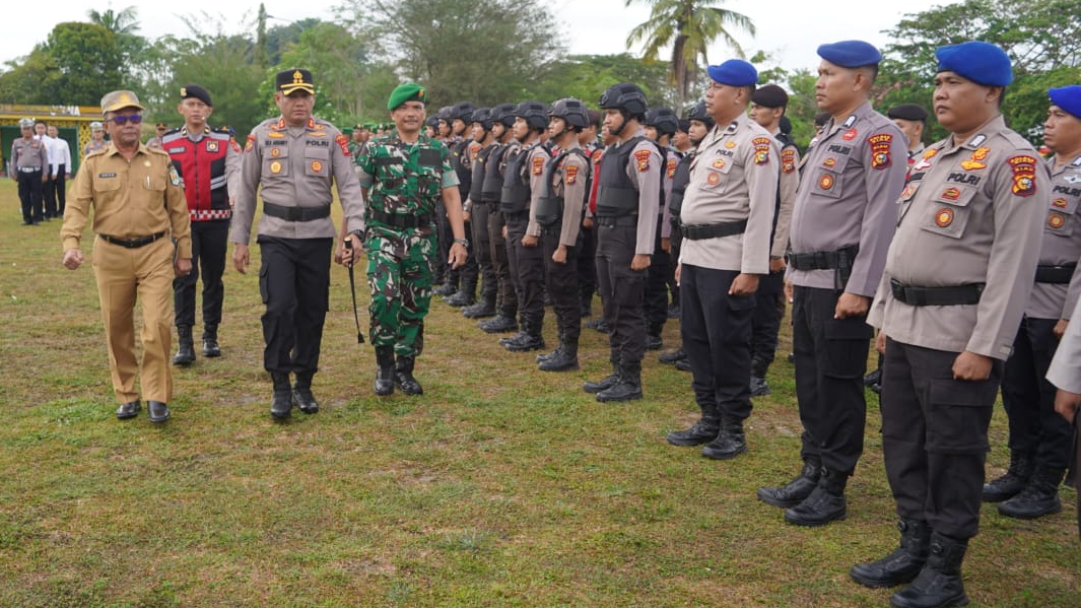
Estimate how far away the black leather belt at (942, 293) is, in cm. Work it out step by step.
Edges: (891, 293), (981, 295)
Physical size ≈ 34.9 cm
Apparent size = sqrt((981 - 891)^2 + (295 - 293)^2) = 90 px
Focal length ≈ 890 px
Depth = focal length * physical size / apparent size = 890 * 34.9 / 90 = 345.1 cm
